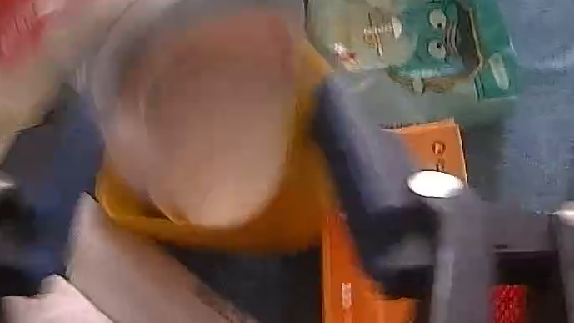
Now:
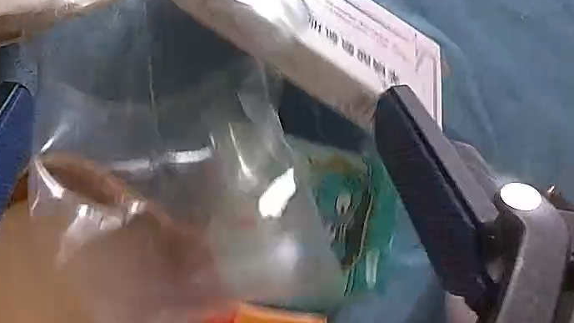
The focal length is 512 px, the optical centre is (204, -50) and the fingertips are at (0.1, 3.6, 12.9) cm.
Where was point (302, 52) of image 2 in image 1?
out of view
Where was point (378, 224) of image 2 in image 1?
[487, 34]
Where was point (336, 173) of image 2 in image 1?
out of view
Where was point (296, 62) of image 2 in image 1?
out of view
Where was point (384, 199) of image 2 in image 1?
[483, 8]
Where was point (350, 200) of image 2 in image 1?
[445, 16]
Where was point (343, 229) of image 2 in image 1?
[452, 44]
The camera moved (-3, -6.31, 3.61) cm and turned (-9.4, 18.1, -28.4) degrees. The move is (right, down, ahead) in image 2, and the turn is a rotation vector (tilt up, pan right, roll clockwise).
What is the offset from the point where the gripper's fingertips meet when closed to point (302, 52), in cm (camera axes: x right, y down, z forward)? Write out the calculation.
Same point in image 1: out of view, so can't triangulate
Depth ≈ 15.8 cm
Right of the camera = (x − centre x) × depth ÷ focal length = (302 − 204) × 15.8 ÷ 512 = 3.0 cm
Down from the camera = (y − centre y) × depth ÷ focal length = (52 − (-50)) × 15.8 ÷ 512 = 3.1 cm
Offset = (right, down, depth) − fingertips = (3.0, 3.1, 15.8) − (0.1, 3.6, 12.9) = (2.9, -0.5, 2.9) cm
Is that point where the fingertips would close? no
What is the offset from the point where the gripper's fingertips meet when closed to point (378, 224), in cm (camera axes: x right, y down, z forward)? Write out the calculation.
Same point in image 1: (487, 34)
Lens distortion: too large to triangulate
Depth ≈ 15.3 cm
Right of the camera ≈ 6.1 cm
Down from the camera ≈ 9.6 cm
Offset = (right, down, depth) − fingertips = (6.1, 9.6, 15.3) − (0.1, 3.6, 12.9) = (6.0, 6.0, 2.4) cm
Is that point where the fingertips would close? no
